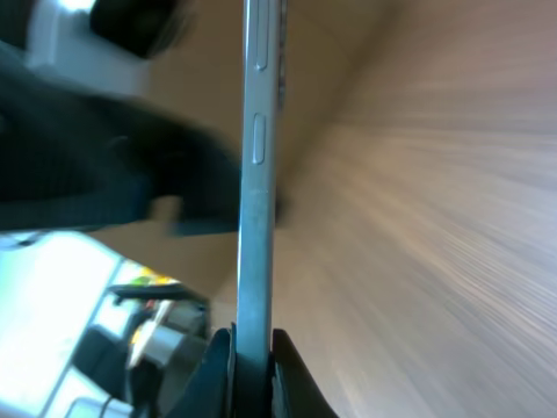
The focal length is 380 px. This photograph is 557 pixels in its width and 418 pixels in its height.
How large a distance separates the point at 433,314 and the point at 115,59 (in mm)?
304

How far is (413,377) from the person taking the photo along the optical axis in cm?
31.4

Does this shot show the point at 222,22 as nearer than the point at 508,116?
No

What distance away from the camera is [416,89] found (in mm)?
525

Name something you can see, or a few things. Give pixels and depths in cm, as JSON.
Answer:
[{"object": "phone", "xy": [257, 138], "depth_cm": 8.9}]

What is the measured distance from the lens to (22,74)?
11.5cm

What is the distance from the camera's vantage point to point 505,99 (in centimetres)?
36.7

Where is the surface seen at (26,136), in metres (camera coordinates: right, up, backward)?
(-0.083, 0.024, -0.118)

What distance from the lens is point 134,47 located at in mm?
177

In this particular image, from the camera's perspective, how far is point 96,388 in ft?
8.012

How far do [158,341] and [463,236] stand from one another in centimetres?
290.5

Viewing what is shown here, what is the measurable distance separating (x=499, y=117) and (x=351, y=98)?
38.6cm

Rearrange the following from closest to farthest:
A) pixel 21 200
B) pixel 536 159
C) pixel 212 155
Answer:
pixel 21 200 < pixel 212 155 < pixel 536 159

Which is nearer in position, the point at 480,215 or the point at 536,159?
the point at 536,159

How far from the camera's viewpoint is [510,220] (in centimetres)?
30.4

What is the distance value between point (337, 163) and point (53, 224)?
56.4cm

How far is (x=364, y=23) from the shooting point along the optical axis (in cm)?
80.6

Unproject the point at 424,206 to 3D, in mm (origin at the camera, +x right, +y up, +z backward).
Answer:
(150, 3, -401)
